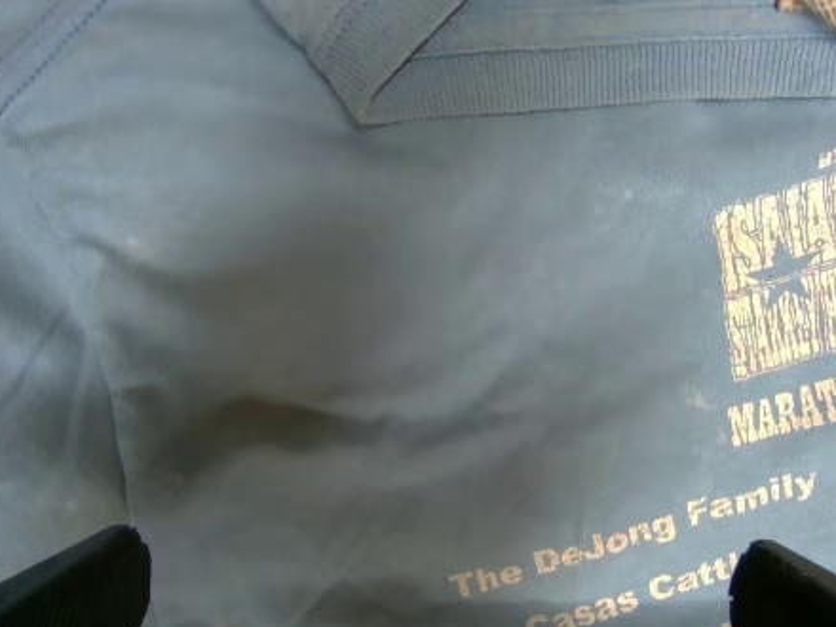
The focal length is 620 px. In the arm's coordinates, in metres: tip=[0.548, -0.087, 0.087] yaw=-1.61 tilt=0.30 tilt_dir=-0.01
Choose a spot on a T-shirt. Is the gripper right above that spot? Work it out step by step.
T-shirt: at (456, 360)
Spot straight below the gripper: (443, 408)
Gap right in the image ≈ 0.003 m
Gap up in the image ≈ 0.015 m
Image right, in the arm's axes = (cos(yaw), sin(yaw)) = (cos(-1.61), sin(-1.61)) = (-0.039, -0.999)
Image up, in the arm's axes = (-sin(yaw), cos(yaw)) = (0.999, -0.039)
Move = gap right × image right + gap up × image up = 0.003 × (-0.039, -0.999) + 0.015 × (0.999, -0.039) = (0.015, -0.004) m
Target = tip + move = (0.548, -0.087) + (0.015, -0.004) = (0.563, -0.091) m
Length of the move = √(0.015² + (-0.004)²) = 0.016 m
Lined up (within 0.02 m)? 0.016 < 0.02, so yes
